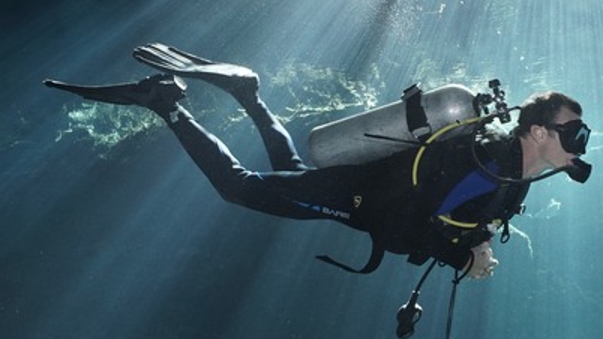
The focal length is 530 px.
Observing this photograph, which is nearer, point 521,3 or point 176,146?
point 521,3

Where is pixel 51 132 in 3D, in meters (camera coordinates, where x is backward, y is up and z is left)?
(-23.00, 1.44, 9.59)

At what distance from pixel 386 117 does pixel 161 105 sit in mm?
2387

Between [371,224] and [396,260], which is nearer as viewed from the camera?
[371,224]

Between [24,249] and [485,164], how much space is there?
66.8 feet

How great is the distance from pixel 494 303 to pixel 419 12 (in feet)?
50.2

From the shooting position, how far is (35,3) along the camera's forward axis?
13.6m

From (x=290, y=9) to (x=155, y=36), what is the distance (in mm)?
3893

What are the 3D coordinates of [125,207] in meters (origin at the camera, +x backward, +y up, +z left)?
(-20.49, -1.39, 6.14)

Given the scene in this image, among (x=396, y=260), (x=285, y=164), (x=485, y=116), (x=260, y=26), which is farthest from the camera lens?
(x=396, y=260)

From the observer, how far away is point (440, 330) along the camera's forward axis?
2072cm

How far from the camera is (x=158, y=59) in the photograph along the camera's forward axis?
6.03 metres

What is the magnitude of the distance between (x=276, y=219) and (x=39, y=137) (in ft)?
34.7

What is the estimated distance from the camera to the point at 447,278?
68.0 feet

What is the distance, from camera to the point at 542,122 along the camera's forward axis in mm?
3901

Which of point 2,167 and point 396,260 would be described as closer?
point 396,260

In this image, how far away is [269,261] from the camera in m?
19.1

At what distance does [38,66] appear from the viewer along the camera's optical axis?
17.3 metres

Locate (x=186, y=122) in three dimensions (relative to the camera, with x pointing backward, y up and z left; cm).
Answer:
(-563, 47, 111)

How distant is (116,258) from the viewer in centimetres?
1976

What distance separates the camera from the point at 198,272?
62.6 feet

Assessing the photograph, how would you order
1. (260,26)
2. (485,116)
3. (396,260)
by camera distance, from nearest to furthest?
(485,116) < (260,26) < (396,260)

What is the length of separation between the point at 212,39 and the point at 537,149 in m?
14.0
